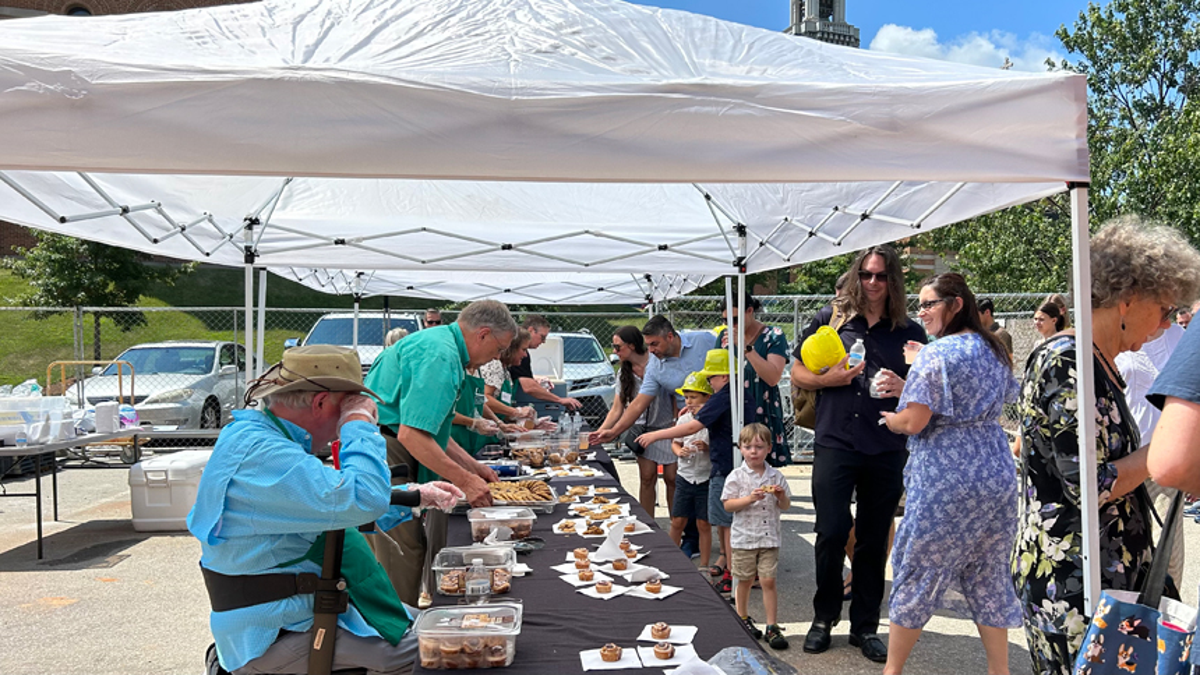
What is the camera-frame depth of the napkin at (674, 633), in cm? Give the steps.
Edge pixels: (640, 633), (695, 635)
Real size across the view ~ 14.1 cm
Size in pixels = sqrt((695 - 640)**2 + (635 - 633)**2) = 55 px
Focal length ~ 850 px
Distance = focal length * real size / size in pixels = 850 * 14.1 / 55 = 217.9 cm
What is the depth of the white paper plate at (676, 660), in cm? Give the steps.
Edge pixels: (639, 657), (697, 655)
Real size across the view ~ 14.0 cm
Size in pixels = sqrt((697 - 639)**2 + (657 - 655)**2) = 58 px
Distance = focal length * real size / size in pixels = 850 * 14.0 / 58 = 205.2 cm
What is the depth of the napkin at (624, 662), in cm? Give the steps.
Edge pixels: (580, 660), (639, 658)
Real size across the view ~ 14.2 cm
Size in pixels = sqrt((639 - 580)**2 + (660 - 658)**2) = 59 px
Distance = focal length * real size / size in pixels = 850 * 14.2 / 59 = 204.6 cm
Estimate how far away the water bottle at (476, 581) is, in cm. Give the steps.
Edge pixels: (477, 558), (478, 604)
Real size across the view ~ 13.8 cm
Size in pixels = sqrt((478 - 477)**2 + (604 - 558)**2) = 46 px
Distance = focal length * real size / size in pixels = 850 * 13.8 / 46 = 255.0 cm
